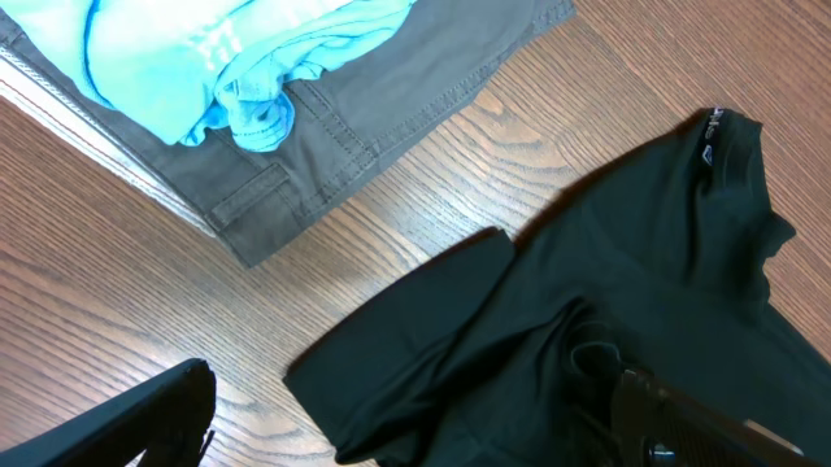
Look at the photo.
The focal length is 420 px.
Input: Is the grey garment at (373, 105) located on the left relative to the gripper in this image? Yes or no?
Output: yes
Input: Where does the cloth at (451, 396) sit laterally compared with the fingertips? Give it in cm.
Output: right 2.5 cm
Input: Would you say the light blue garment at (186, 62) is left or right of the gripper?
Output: left
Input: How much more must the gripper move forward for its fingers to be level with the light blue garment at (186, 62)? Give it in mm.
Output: roughly 145 mm
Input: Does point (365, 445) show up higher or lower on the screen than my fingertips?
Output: lower
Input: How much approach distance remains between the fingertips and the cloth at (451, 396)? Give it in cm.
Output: roughly 15.6 cm
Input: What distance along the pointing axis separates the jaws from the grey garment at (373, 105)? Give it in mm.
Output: roughly 173 mm
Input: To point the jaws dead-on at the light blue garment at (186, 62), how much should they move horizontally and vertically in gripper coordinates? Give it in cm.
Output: left 11.0 cm / up 5.8 cm
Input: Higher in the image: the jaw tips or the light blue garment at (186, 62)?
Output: the light blue garment at (186, 62)
